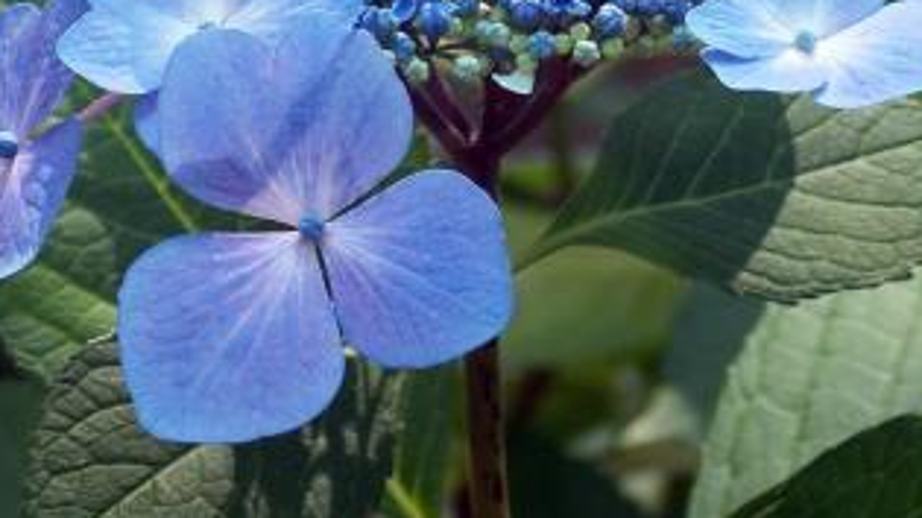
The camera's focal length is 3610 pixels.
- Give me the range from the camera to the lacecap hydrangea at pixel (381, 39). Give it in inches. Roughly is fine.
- Somewhere near 16 in.
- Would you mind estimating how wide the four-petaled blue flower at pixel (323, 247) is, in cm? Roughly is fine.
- That'd be about 4 cm.
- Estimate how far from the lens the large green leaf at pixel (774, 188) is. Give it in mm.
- Approximately 431 mm.
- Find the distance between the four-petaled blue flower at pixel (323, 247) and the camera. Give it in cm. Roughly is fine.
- Roughly 38 cm from the viewpoint.
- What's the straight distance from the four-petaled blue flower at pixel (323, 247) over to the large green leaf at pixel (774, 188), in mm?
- approx 69 mm
